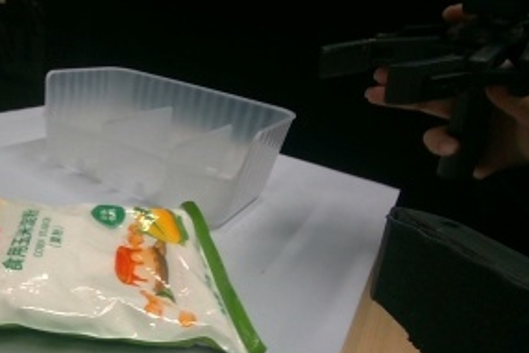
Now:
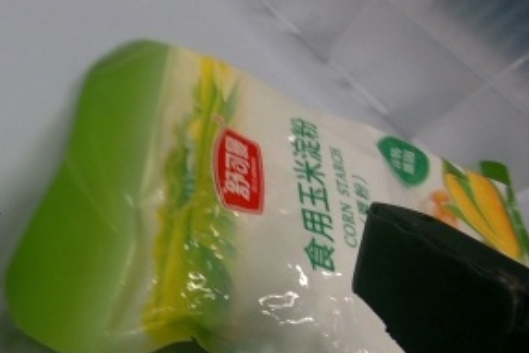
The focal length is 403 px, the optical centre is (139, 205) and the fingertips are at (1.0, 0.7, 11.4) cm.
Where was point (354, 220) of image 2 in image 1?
[44, 245]
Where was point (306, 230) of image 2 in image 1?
[7, 255]
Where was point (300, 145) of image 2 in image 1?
[24, 221]
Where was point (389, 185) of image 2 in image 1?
[86, 227]
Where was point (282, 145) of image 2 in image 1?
[12, 224]
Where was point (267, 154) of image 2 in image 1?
[0, 230]
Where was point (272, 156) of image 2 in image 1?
[4, 230]
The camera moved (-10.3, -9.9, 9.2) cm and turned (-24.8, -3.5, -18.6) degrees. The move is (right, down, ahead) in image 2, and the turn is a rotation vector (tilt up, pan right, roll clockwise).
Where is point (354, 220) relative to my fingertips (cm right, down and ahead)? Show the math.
Match in image 1: (44, 245)
Lens distortion: small
Corrected for the turn = (44, 245) rotated by (24.8, 3.5, 18.6) degrees = (85, 38)
Parallax in x = 85 - 354 = -269 px
Pixels from centre = 85 - 139 = -54 px
Depth = (focal length * move right - pixels from centre * move ahead) / parallax = (403 * (-10.3) - (-54) * 9.2) / (-269) = (-4150.9 - (-496.8)) / (-269) = -3654.1 / (-269) = 13.6 cm
Right of the camera = (x - centre x) * depth / focal length = (354 - 139) * 13.6 / 403 = 7.3 cm
Down from the camera = (y - centre y) * depth / focal length = (220 - 205) * 13.6 / 403 = 0.5 cm
Offset = (right, down, depth) - fingertips = (7.3, 0.5, 13.6) - (1.0, 0.7, 11.4) = (6.3, -0.2, 2.2) cm
Between the fingers? no
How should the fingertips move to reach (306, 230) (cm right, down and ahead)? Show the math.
Match in image 1: (7, 255)
Lens distortion: small
Corrected for the turn = (7, 255) rotated by (24.8, 3.5, 18.6) degrees = (46, 36)
Parallax in x = 46 - 306 = -260 px
Pixels from centre = 46 - 139 = -93 px
Depth = (focal length * move right - pixels from centre * move ahead) / parallax = (403 * (-10.3) - (-93) * 9.2) / (-260) = (-4150.9 - (-855.6)) / (-260) = -3295.3 / (-260) = 12.7 cm
Right of the camera = (x - centre x) * depth / focal length = (306 - 139) * 12.7 / 403 = 5.3 cm
Down from the camera = (y - centre y) * depth / focal length = (230 - 205) * 12.7 / 403 = 0.8 cm
Offset = (right, down, depth) - fingertips = (5.3, 0.8, 12.7) - (1.0, 0.7, 11.4) = (4.3, 0.1, 1.3) cm
Between the fingers? maybe
